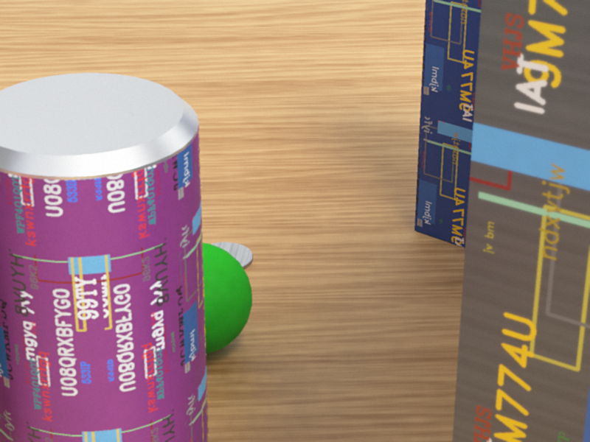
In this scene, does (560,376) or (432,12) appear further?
(432,12)

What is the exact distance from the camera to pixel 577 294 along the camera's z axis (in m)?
0.30

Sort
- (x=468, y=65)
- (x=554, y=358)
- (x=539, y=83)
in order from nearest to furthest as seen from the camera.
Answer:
1. (x=539, y=83)
2. (x=554, y=358)
3. (x=468, y=65)

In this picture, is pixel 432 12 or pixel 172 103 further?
pixel 432 12

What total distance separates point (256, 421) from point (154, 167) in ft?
0.42

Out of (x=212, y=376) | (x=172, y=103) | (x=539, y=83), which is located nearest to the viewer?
(x=539, y=83)

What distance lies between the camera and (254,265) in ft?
1.87

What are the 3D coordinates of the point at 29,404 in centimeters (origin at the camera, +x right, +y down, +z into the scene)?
(-7.6, 5.3, 40.9)

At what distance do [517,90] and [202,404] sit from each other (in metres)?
0.18

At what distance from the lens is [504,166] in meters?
0.29

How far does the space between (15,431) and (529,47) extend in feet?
0.69

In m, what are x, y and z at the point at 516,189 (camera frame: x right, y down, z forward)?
(0.046, -0.006, 0.296)

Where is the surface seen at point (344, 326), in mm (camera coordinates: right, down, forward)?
(18, 39, 529)

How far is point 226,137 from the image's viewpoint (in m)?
0.68

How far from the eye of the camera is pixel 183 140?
0.39m

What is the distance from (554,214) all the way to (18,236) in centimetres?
15.5

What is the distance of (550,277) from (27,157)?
14.7cm

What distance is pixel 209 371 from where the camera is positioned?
0.50 m

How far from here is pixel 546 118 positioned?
285mm

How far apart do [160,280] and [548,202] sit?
0.14m

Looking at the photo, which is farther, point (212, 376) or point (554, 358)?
point (212, 376)

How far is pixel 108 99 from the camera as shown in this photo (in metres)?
0.41

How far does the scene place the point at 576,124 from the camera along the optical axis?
0.28m
